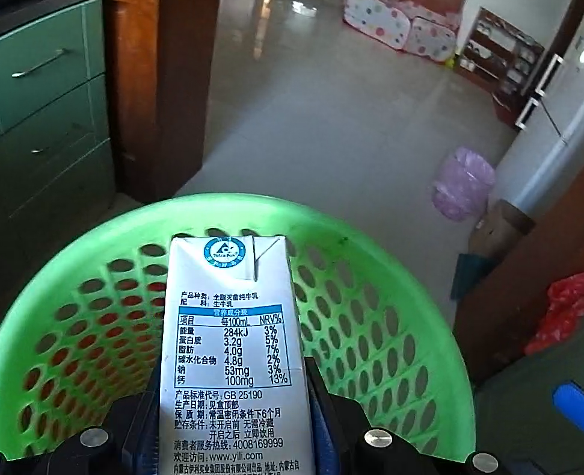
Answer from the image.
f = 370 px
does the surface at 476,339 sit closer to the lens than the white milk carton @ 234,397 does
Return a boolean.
False
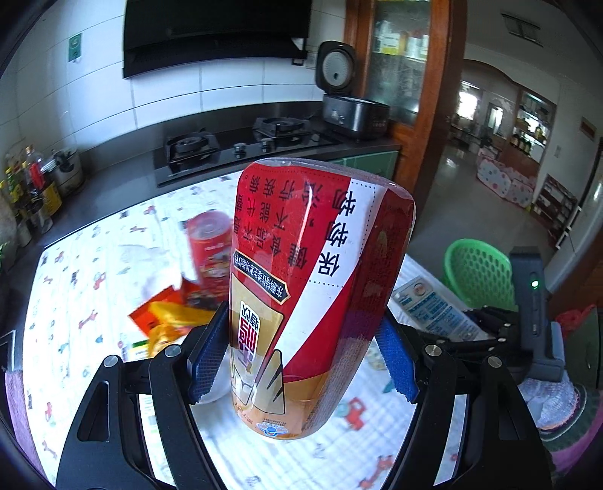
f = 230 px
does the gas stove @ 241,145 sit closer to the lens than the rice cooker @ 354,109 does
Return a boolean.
True
